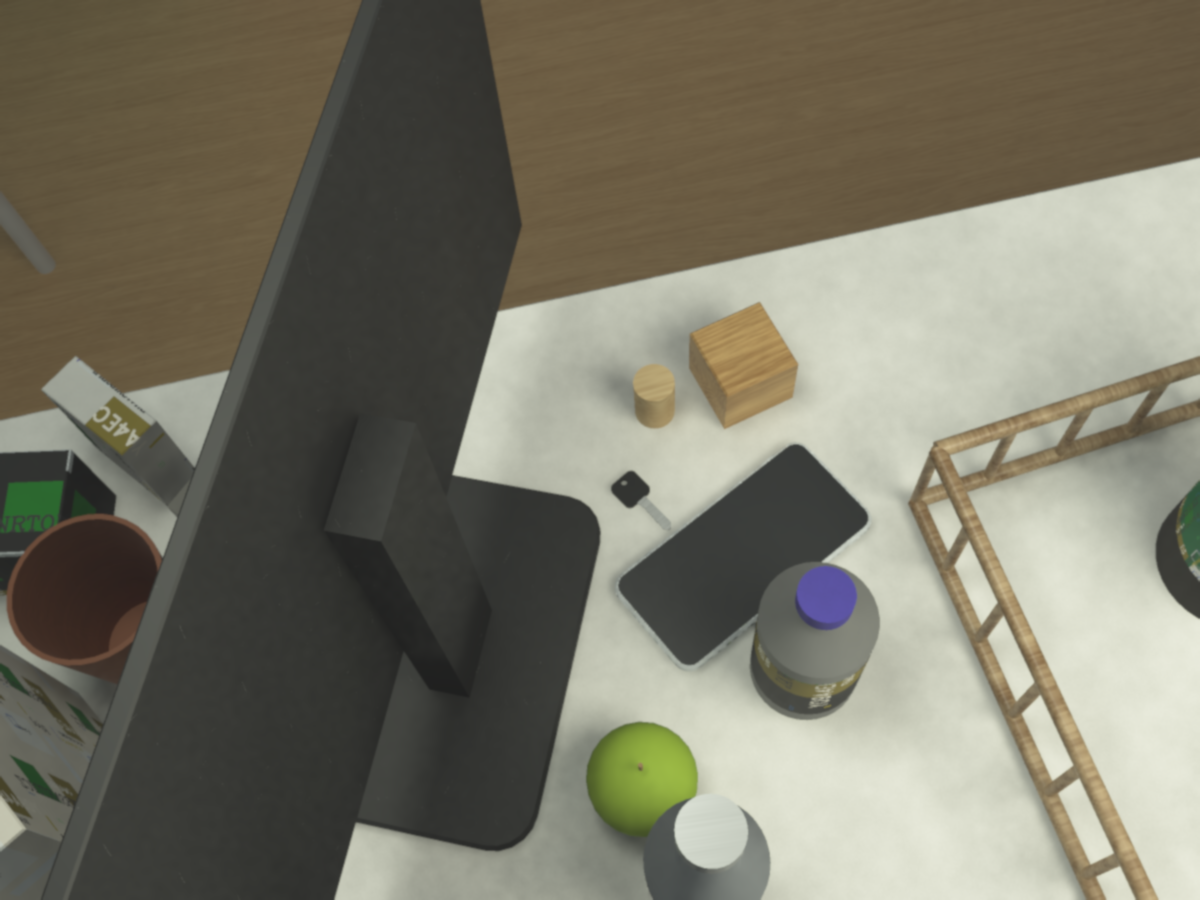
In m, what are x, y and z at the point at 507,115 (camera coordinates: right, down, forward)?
(-0.140, -0.507, 2.107)

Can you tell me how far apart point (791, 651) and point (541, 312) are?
0.322 meters

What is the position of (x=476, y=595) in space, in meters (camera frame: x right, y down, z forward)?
(-0.070, 0.083, 0.790)

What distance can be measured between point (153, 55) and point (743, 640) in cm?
172.8

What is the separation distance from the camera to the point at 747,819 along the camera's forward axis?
65.1cm

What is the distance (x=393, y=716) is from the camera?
0.821 metres

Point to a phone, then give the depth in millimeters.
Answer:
[739, 554], 852 millimeters

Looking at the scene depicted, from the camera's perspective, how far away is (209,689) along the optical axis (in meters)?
0.490

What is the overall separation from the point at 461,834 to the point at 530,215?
1.363m

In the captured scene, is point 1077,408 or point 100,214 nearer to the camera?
point 1077,408

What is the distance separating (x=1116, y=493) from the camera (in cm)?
86.4

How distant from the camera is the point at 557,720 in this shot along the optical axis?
816 millimetres

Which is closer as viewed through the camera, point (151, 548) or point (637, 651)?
point (151, 548)

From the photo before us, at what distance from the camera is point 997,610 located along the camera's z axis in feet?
2.507

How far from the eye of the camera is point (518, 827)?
79.1cm

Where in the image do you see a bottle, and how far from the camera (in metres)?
(812,639), 0.716 metres

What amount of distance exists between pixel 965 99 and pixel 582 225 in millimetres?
607

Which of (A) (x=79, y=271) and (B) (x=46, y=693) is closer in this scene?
(B) (x=46, y=693)

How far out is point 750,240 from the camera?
1996 mm
